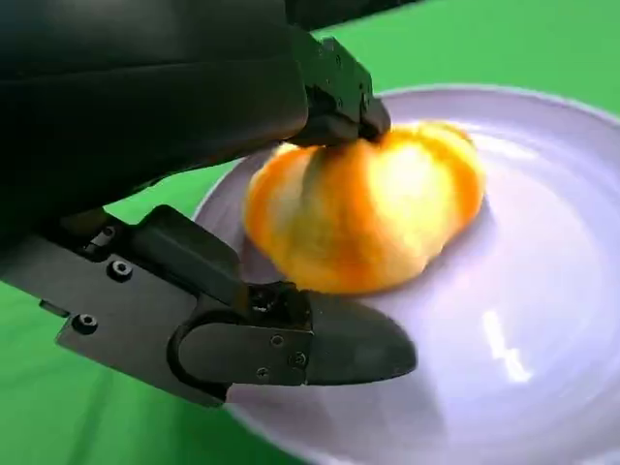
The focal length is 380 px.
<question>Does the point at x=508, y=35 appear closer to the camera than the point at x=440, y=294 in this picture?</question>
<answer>No.</answer>
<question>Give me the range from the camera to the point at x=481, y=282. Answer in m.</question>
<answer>0.145</answer>
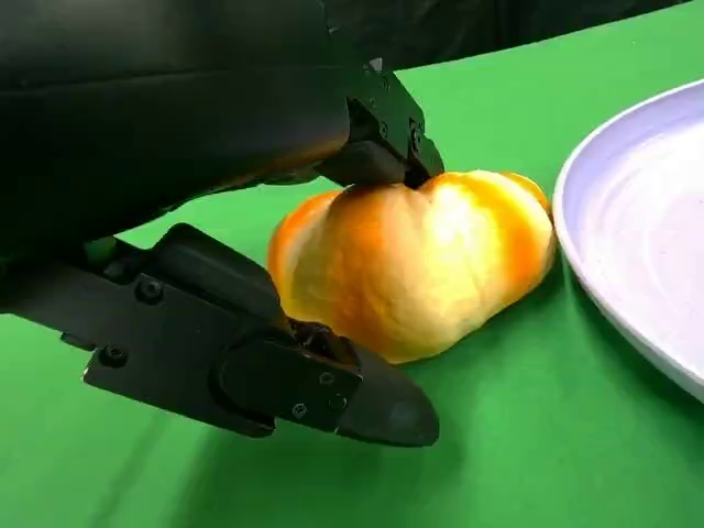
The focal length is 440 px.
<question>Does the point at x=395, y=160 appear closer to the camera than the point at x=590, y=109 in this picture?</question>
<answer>Yes.</answer>
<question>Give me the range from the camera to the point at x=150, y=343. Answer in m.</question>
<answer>0.077</answer>
